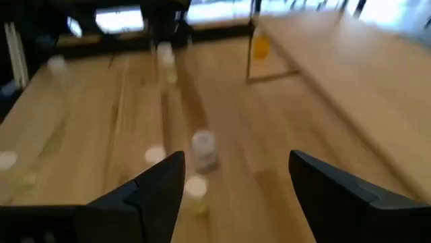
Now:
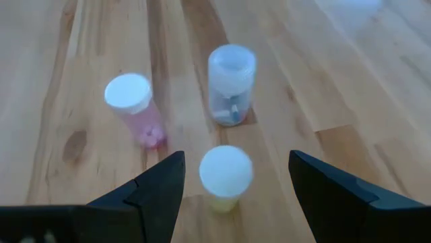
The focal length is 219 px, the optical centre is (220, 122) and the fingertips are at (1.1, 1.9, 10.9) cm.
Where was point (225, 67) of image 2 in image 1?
[199, 142]
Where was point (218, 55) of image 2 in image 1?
[196, 136]
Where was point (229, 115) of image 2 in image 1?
[204, 166]
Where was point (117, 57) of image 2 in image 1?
[144, 134]
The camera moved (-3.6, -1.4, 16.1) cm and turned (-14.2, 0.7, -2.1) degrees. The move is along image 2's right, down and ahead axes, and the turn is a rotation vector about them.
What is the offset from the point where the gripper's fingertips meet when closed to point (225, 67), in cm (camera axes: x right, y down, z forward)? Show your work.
Match in image 1: (199, 142)
Lens distortion: small
With the camera's turn undone = (199, 142) rotated by (14.2, -0.7, 2.1) degrees = (196, 87)
Parallax in x = 196 − 225 = -29 px
Pixels from centre = 196 − 220 = -24 px
Depth = (focal length × move right − pixels from centre × move ahead) ÷ parallax = (219 × (-3.6) − (-24) × 16.1) ÷ (-29) = (-788.4 − (-386.4)) ÷ (-29) = -402 ÷ (-29) = 13.9 cm
Right of the camera = (x − centre x) × depth ÷ focal length = (225 − 220) × 13.9 ÷ 219 = 0.3 cm
Down from the camera = (y − centre y) × depth ÷ focal length = (67 − 122) × 13.9 ÷ 219 = -3.5 cm
From the fingertips = (right, down, depth) − fingertips = (0.3, -3.5, 13.9) − (1.1, 1.9, 10.9) = (-0.8, -5.4, 3.0) cm
Is that point where the fingertips would close? no
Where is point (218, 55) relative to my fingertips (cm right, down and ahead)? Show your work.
Match in image 1: (196, 136)
Lens distortion: small
With the camera's turn undone = (196, 136) rotated by (14.2, -0.7, 2.1) degrees = (193, 80)
Parallax in x = 193 − 218 = -25 px
Pixels from centre = 193 − 220 = -27 px
Depth = (focal length × move right − pixels from centre × move ahead) ÷ parallax = (219 × (-3.6) − (-27) × 16.1) ÷ (-25) = (-788.4 − (-434.7)) ÷ (-25) = -353.7 ÷ (-25) = 14.1 cm
Right of the camera = (x − centre x) × depth ÷ focal length = (218 − 220) × 14.1 ÷ 219 = -0.1 cm
Down from the camera = (y − centre y) × depth ÷ focal length = (55 − 122) × 14.1 ÷ 219 = -4.3 cm
From the fingertips = (right, down, depth) − fingertips = (-0.1, -4.3, 14.1) − (1.1, 1.9, 10.9) = (-1.2, -6.2, 3.2) cm
Is that point where the fingertips would close? no
